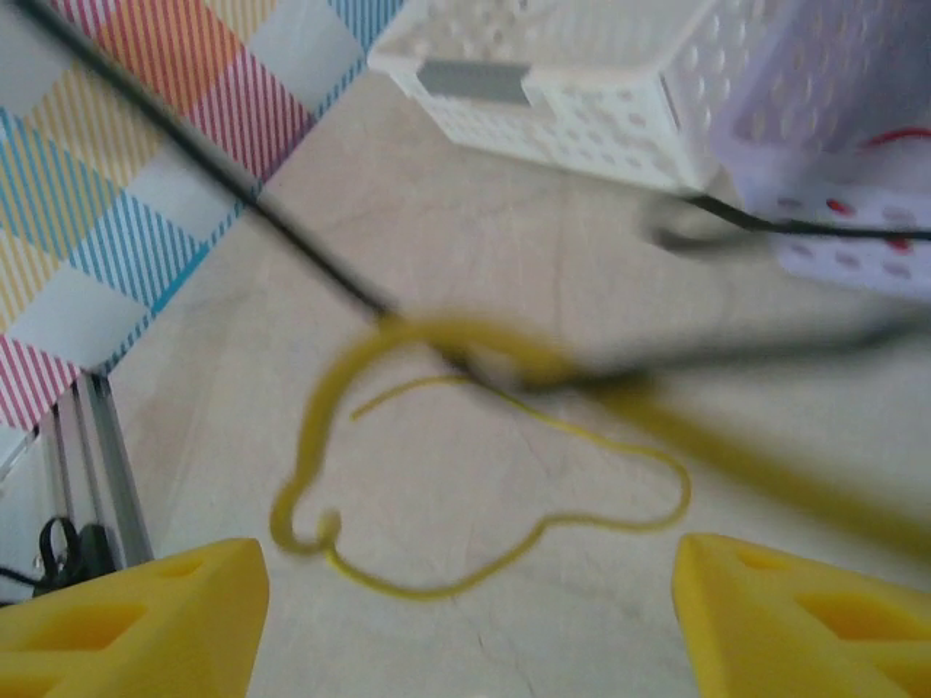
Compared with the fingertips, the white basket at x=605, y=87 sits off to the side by 5.4 cm to the right.
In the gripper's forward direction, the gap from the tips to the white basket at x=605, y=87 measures 17.1 cm.
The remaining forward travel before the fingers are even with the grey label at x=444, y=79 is 24.9 cm.
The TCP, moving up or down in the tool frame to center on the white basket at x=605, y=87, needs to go 6.7 cm up.
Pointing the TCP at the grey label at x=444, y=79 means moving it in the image up.
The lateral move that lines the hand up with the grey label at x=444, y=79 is 1.0 cm to the left.
